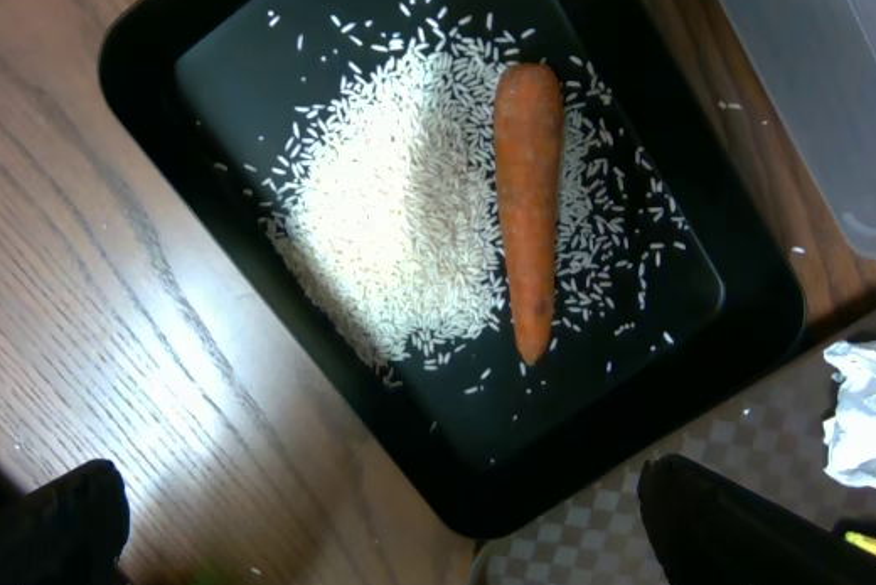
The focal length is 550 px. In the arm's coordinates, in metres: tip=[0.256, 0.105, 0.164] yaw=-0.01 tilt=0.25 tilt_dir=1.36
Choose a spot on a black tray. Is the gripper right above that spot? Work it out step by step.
Black tray: pixel (197, 64)
Where the gripper would land: (359, 290)
Offset right in the image ≈ -0.071 m
Offset up in the image ≈ 0.100 m
Image right, in the arm's axes = (cos(yaw), sin(yaw)) = (cos(-0.01), sin(-0.01)) = (1.000, -0.010)
Image up, in the arm's axes = (-sin(yaw), cos(yaw)) = (0.010, 1.000)
Move = offset right × image right + offset up × image up = -0.071 × (1.000, -0.010) + 0.100 × (0.010, 1.000) = (-0.070, 0.101) m
New position = tip + move = (0.256, 0.105) + (-0.070, 0.101) = (0.186, 0.206) m
Distance to move = √((-0.070)² + 0.101²) = 0.123 m
Lined up (within 0.02 m)? 0.123 ≥ 0.02, so no
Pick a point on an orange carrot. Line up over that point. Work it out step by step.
Orange carrot: pixel (528, 91)
Where the gripper would land: (359, 290)
Offset right in the image ≈ 0.066 m
Offset up in the image ≈ 0.088 m
Image right, in the arm's axes = (cos(yaw), sin(yaw)) = (cos(-0.01), sin(-0.01)) = (1.000, -0.010)
Image up, in the arm's axes = (-sin(yaw), cos(yaw)) = (0.010, 1.000)
Move = offset right × image right + offset up × image up = 0.066 × (1.000, -0.010) + 0.088 × (0.010, 1.000) = (0.067, 0.087) m
New position = tip + move = (0.256, 0.105) + (0.067, 0.087) = (0.323, 0.192) m
Distance to move = √(0.067² + 0.087²) = 0.110 m
Lined up before the move (within 0.02 m)? 0.110 ≥ 0.02, so no
